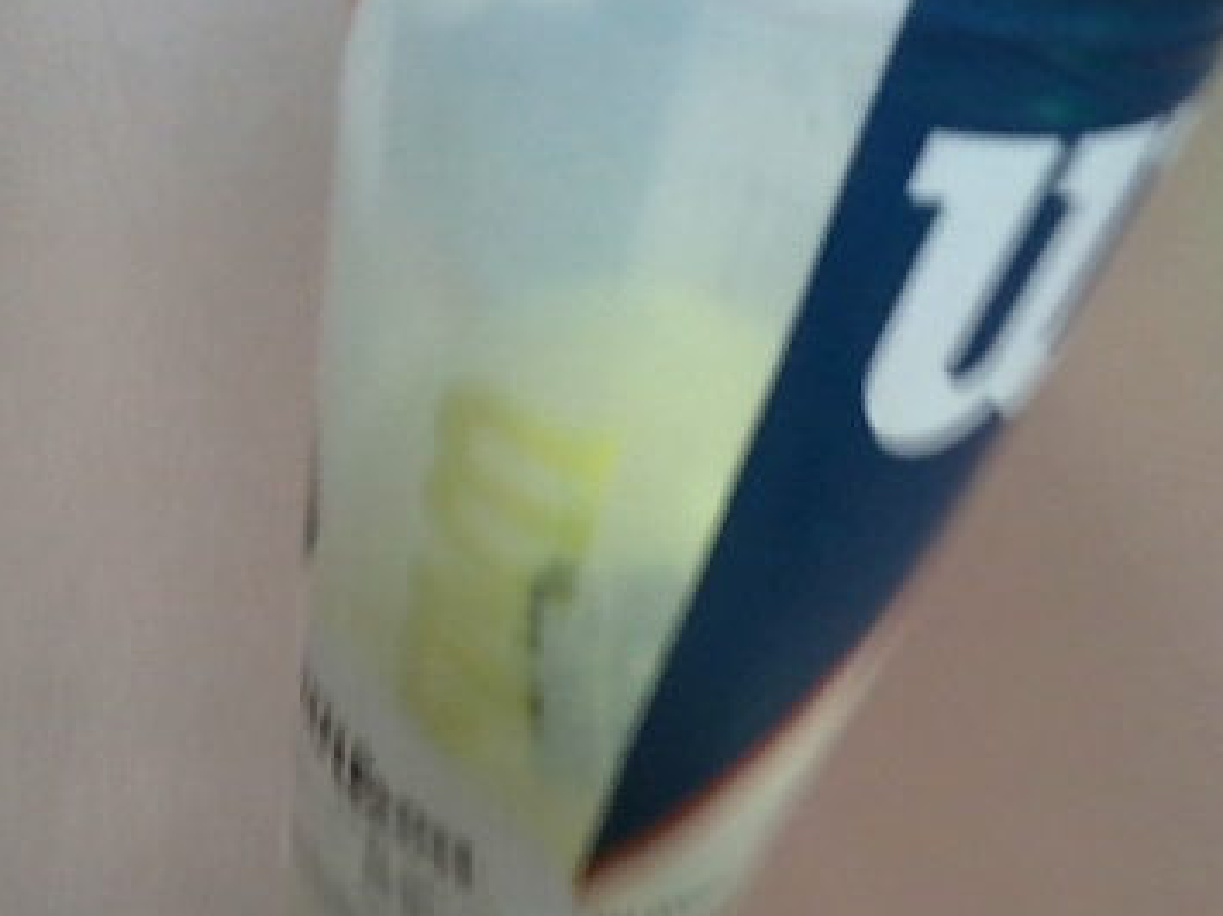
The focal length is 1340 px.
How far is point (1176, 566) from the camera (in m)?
0.37
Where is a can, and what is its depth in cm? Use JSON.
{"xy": [769, 84], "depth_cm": 9.5}
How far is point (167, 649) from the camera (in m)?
0.27
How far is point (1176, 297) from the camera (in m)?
0.46
